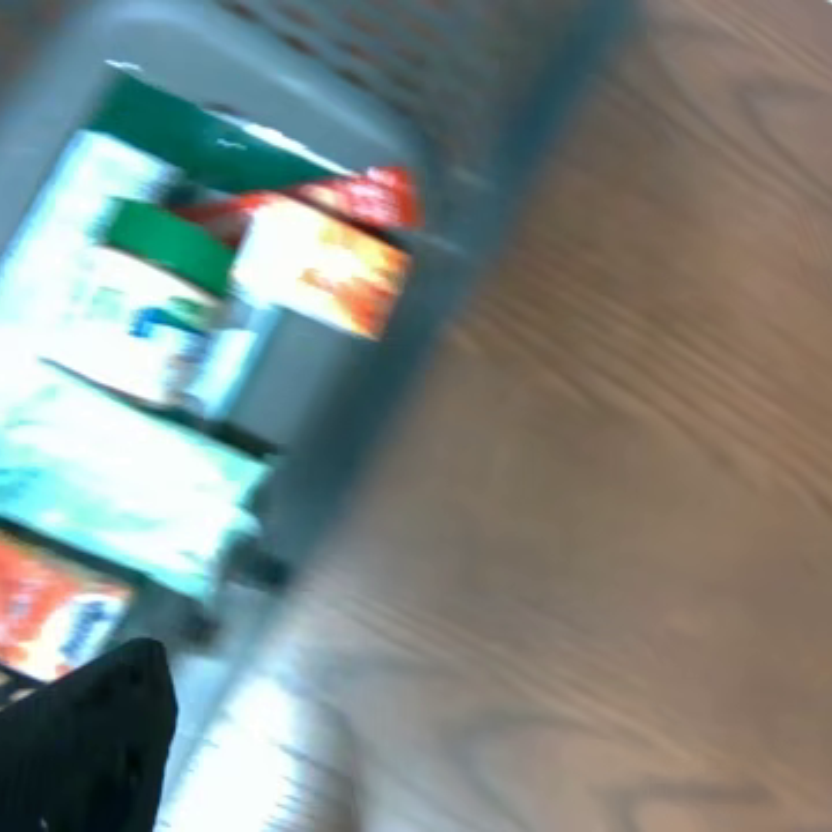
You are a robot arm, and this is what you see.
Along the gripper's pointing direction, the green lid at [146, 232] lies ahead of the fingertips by 277 millimetres.
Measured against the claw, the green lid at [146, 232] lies left.
